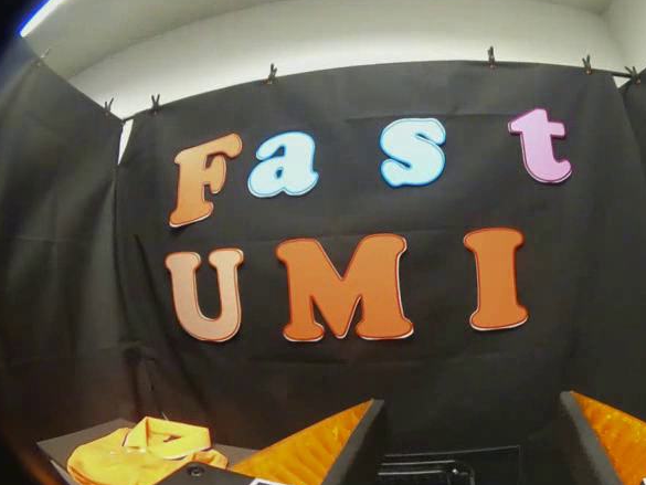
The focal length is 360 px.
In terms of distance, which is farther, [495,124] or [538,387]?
[495,124]

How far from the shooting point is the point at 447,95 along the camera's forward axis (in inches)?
40.56

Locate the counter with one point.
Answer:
(61,447)

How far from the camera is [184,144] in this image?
1.251 metres

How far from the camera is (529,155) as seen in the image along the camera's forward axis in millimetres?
906

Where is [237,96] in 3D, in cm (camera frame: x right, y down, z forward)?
(-38.7, -61.5, 124.6)

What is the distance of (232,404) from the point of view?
40.61 inches

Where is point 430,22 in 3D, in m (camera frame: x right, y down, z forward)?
(0.369, -1.205, 1.339)

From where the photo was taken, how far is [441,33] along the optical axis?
1311mm

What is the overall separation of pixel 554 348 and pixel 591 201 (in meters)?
0.526

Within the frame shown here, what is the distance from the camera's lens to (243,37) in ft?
4.849

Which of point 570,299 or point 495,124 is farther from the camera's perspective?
point 495,124

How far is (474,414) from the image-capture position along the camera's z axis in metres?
0.816

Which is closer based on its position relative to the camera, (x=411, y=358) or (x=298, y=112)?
(x=411, y=358)

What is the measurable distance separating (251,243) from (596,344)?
1.077 metres

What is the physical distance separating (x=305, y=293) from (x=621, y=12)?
88.33 inches

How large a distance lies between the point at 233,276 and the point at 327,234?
1.087ft

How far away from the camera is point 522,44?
4.023 feet
